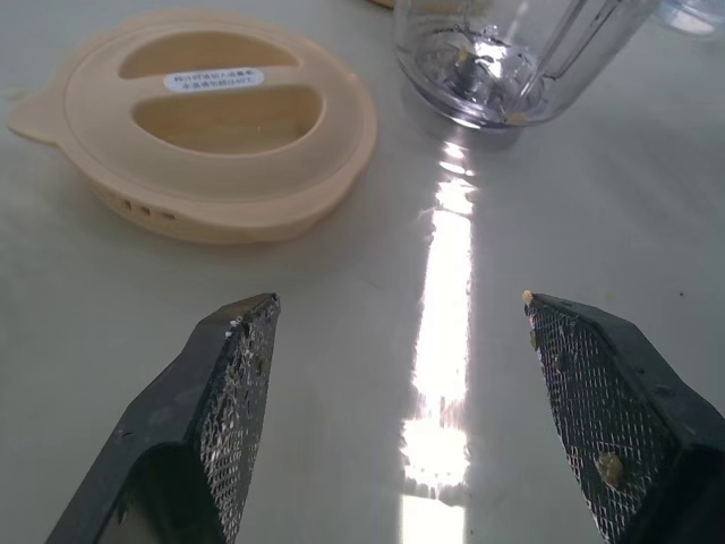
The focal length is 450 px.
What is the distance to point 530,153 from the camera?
244 millimetres

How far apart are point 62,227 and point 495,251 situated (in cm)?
16.8

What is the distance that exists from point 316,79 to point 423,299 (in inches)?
4.20

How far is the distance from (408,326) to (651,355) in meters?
0.100

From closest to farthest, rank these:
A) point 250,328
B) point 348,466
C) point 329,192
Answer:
point 250,328, point 348,466, point 329,192

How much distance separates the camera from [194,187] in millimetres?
153

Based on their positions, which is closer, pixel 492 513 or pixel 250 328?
pixel 250 328

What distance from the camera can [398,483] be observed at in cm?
13.3

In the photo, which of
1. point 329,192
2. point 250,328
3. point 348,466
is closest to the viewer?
point 250,328

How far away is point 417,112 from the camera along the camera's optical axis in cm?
24.2

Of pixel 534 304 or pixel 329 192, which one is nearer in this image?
pixel 534 304

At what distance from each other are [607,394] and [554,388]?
0.020 meters

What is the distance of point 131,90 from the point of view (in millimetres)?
167

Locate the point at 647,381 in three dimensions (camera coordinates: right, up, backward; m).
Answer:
(0.042, -0.016, -0.065)

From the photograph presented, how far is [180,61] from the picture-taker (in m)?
0.201

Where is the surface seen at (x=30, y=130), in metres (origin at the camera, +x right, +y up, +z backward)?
(-0.114, 0.050, -0.153)

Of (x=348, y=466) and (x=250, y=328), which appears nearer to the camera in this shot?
(x=250, y=328)

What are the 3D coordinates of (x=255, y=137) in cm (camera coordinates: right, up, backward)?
(-4.5, 5.9, -19.3)

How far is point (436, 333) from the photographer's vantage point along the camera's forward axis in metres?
0.167

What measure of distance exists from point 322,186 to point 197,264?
2.10 inches

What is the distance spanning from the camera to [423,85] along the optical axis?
0.238 m

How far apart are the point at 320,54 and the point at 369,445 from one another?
0.565ft

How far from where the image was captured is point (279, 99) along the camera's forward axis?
0.619ft
